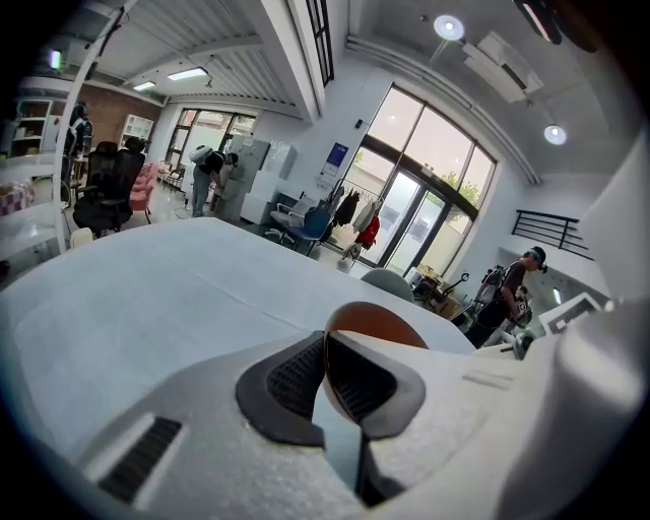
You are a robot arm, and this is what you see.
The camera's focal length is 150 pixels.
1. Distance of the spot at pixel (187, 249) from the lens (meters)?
The camera is 0.272 m from the spot at pixel (187, 249).
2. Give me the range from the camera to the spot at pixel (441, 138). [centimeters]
Somewhere near 274.5 cm.
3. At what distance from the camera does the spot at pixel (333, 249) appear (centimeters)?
357.7 cm or so.
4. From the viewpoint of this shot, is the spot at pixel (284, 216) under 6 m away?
yes
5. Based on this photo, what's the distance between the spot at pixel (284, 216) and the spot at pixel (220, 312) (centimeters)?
That's roughly 240.1 cm.
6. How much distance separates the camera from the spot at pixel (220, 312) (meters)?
Approximately 0.199 m.
